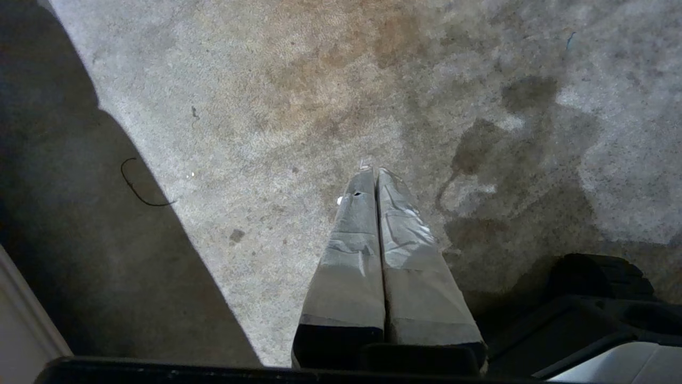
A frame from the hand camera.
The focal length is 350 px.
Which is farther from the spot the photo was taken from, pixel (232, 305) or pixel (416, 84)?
Pixel (232, 305), by depth.

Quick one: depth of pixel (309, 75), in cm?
Approximately 47.9cm.

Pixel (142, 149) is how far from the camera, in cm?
50.8cm, roughly.

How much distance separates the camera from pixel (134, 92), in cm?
49.3cm, roughly.

